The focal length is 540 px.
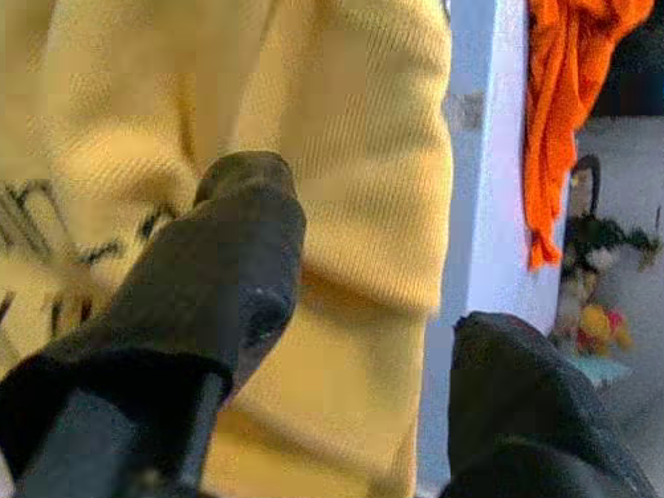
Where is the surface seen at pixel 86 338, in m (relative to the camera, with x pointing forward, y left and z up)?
(0.061, 0.029, -0.010)

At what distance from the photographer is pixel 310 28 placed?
106mm

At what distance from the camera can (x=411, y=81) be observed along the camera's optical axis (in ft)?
0.326

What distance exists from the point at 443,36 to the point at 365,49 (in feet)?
0.049

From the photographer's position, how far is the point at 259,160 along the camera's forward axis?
0.091 meters

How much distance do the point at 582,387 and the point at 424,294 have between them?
0.034 m

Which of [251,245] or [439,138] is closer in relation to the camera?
[251,245]

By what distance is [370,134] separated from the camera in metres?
0.109

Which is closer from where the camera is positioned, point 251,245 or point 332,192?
point 251,245

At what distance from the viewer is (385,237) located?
0.105m

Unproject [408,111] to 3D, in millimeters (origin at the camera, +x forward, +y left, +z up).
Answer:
(102, -14, 26)

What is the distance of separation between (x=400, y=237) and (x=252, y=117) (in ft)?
0.133

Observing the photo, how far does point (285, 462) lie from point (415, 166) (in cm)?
6.5

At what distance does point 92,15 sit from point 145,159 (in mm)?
27

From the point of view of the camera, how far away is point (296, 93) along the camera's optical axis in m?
0.114

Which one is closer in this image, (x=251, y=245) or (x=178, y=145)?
(x=251, y=245)

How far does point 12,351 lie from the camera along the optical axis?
0.405ft

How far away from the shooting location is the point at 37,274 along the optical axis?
0.400 feet

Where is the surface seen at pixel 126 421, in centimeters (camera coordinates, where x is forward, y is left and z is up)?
(6.2, 2.5, -2.1)

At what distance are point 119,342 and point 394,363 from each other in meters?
0.060

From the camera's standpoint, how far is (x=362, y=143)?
0.110 meters
